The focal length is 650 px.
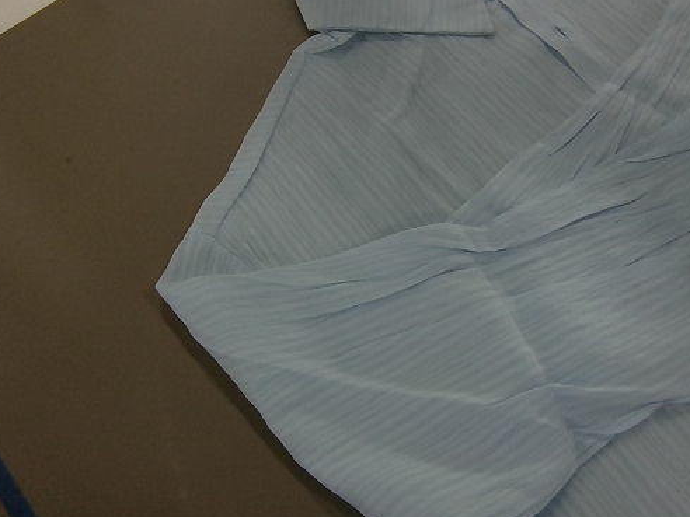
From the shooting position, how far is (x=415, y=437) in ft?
1.075

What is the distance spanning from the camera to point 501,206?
37.3 cm

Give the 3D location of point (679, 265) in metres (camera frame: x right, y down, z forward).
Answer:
(0.184, 0.004, 0.349)

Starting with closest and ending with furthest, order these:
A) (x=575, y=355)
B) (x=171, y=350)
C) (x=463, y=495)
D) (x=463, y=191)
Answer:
(x=463, y=495) → (x=575, y=355) → (x=171, y=350) → (x=463, y=191)

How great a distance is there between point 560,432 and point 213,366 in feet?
0.591

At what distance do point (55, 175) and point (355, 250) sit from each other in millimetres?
188

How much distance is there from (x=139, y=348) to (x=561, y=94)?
29.1cm

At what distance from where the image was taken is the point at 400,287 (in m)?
0.358

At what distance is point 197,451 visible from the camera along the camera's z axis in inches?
13.17

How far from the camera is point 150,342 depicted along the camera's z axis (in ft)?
1.174

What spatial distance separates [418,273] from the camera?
1.184 feet

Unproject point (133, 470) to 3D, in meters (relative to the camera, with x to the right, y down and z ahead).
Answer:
(-0.104, 0.105, 0.334)

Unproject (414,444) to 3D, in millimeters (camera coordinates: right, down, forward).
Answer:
(35, 93, 327)

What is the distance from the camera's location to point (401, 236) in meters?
0.370

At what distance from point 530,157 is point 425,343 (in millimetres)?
132

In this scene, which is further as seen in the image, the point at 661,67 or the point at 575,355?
the point at 661,67

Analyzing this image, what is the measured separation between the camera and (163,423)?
1.119 ft

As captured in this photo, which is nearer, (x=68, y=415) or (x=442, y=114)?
(x=68, y=415)

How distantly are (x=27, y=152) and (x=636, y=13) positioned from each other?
40.0 centimetres

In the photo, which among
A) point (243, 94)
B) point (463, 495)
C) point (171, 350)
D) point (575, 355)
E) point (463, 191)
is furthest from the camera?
point (243, 94)

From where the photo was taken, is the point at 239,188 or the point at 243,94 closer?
the point at 239,188

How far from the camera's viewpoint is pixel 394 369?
0.341 meters

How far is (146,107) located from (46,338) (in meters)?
0.153
